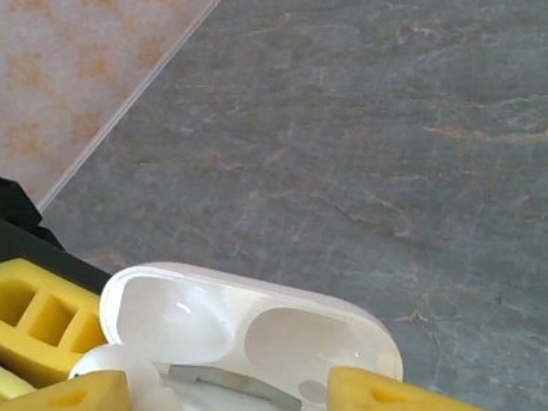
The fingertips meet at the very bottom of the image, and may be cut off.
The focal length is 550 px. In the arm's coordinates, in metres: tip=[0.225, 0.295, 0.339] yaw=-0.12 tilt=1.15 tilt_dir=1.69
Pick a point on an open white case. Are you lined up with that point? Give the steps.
Open white case: pixel (247, 326)
Where the gripper would land if lowered straight down: (253, 408)
Error right in the picture ≈ 0.001 m
Error up in the picture ≈ 0.014 m
Picture right, in the arm's axes = (cos(yaw), sin(yaw)) = (cos(-0.12), sin(-0.12)) = (0.993, -0.120)
Picture up, in the arm's axes = (-sin(yaw), cos(yaw)) = (0.120, 0.993)
Move = error right · picture right + error up · picture up = 0.001 · (0.993, -0.120) + 0.014 · (0.120, 0.993) = (0.003, 0.014) m
Goal = tip + move = (0.225, 0.295) + (0.003, 0.014) = (0.228, 0.309) m
Distance to move = √(0.003² + 0.014²) = 0.014 m
Lined up (within 0.02 m)? 0.014 < 0.02, so yes
